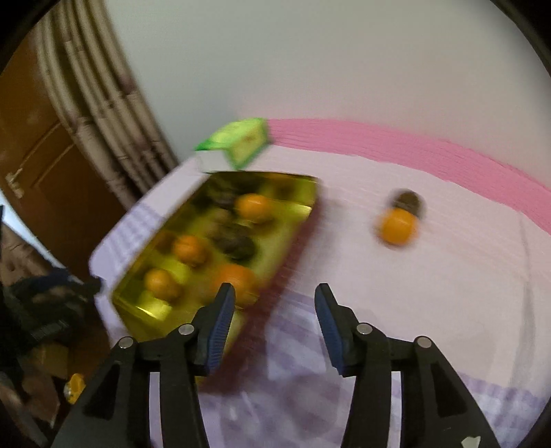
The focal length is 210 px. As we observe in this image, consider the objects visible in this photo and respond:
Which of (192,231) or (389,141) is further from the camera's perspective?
(389,141)

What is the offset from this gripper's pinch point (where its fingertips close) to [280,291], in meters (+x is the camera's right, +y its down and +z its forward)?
(0.004, 0.012, 0.043)

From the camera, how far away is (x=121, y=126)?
30.32 inches

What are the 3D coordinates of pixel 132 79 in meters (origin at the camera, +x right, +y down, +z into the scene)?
(-0.734, -0.802, 0.682)

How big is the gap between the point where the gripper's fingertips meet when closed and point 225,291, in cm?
3.8

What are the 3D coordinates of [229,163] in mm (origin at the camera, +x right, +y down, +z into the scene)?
(-79, -124, 350)

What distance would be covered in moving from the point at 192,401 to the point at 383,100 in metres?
0.483

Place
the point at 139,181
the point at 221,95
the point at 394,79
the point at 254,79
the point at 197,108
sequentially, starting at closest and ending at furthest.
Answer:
the point at 394,79 → the point at 254,79 → the point at 221,95 → the point at 197,108 → the point at 139,181

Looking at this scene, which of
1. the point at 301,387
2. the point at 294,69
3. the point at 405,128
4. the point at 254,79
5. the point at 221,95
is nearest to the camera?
the point at 301,387

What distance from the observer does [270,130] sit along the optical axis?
0.473m

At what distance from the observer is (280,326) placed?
0.565 feet

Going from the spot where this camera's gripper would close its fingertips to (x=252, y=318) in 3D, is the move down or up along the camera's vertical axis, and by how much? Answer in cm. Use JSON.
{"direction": "down", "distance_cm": 2.5}

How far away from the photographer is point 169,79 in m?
0.601

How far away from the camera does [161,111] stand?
81.3cm

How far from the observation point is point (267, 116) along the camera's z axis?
21.10 inches

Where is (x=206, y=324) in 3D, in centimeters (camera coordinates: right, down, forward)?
(-2.8, 3.7, 7.9)

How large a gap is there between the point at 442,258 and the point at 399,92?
32.6 centimetres

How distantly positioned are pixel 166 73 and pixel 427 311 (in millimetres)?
1007

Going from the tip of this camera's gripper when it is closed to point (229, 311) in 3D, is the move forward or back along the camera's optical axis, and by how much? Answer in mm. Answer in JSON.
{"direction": "back", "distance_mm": 34}

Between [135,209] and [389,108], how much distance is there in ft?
1.940

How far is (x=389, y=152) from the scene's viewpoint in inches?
11.74

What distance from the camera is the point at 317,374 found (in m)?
0.135

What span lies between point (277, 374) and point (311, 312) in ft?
0.199

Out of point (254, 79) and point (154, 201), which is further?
point (254, 79)

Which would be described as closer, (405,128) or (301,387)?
(301,387)

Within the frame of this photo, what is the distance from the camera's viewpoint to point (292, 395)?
5.06 inches

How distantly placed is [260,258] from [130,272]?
16.1 cm
